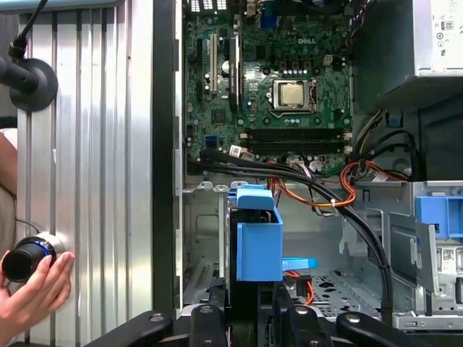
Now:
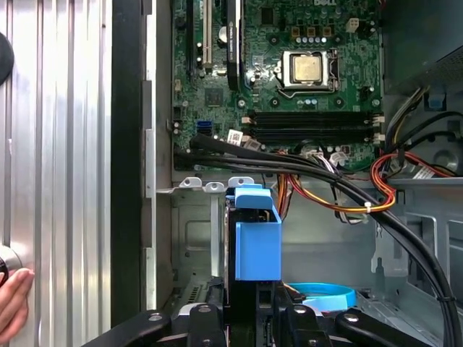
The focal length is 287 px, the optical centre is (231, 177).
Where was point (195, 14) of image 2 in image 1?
[203, 50]
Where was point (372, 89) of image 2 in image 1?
[343, 111]
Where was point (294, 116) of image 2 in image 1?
[281, 132]
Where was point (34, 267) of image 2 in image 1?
[74, 251]
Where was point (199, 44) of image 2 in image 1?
[207, 75]
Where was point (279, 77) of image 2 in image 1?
[270, 101]
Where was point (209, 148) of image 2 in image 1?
[215, 158]
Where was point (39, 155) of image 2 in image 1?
[78, 162]
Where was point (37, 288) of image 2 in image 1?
[76, 268]
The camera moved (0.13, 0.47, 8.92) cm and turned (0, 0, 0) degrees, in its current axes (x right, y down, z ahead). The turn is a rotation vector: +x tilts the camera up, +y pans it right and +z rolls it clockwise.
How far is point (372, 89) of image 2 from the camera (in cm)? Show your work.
Same point in image 1: (343, 111)
Lens distortion: small
Corrected for the turn = (343, 111) rotated by (0, 0, 0) degrees = (343, 111)
Disparity in x = 343 - 372 = -29 px
Pixels from centre = 343 - 231 = 112 px
Depth = (focal length * move right - pixels from centre * move ahead) / disparity = (287 * 0.13 - 112 * 8.92) / (-29) = (37.31 - 999.04) / (-29) = -961.73 / (-29) = 33.2 cm
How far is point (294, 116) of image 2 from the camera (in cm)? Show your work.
Same point in image 1: (281, 132)
Lens distortion: small
Corrected for the turn = (281, 132) rotated by (0, 0, 0) degrees = (281, 132)
Disparity in y = 132 - 116 = 16 px
Pixels from centre = 132 - 177 = -45 px
Depth = (focal length * move down - pixels from centre * move ahead) / disparity = (287 * 0.47 - (-45) * 8.92) / 16 = (134.89 - (-401.4)) / 16 = 536.29 / 16 = 33.5 cm
